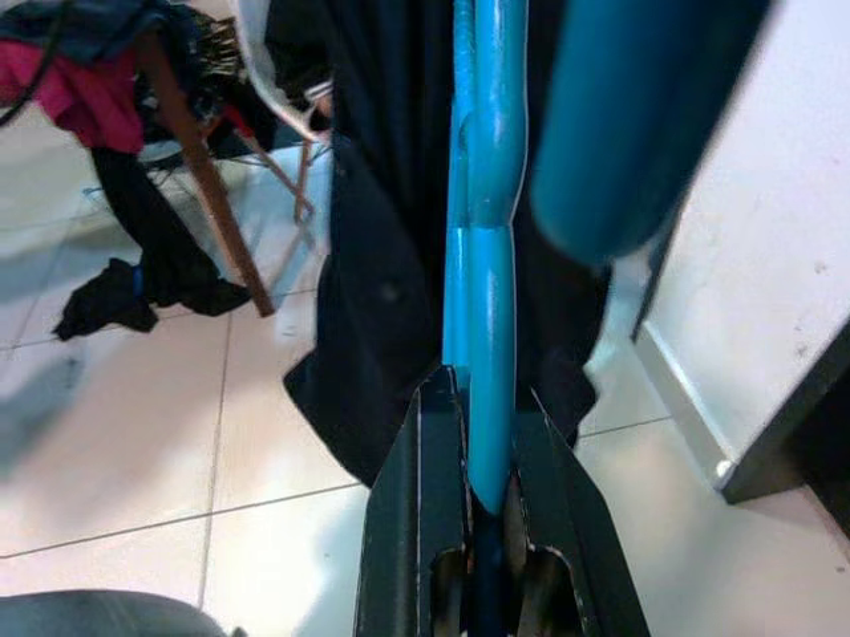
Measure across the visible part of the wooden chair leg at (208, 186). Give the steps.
Physical size ≈ 56.7 cm
Endpoints: (141, 36), (266, 314)
Size in the image = sqrt((266 - 141)^2 + (314 - 36)^2) = 305 px
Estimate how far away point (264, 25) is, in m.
1.129
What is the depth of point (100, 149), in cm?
109.6
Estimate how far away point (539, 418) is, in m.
0.083
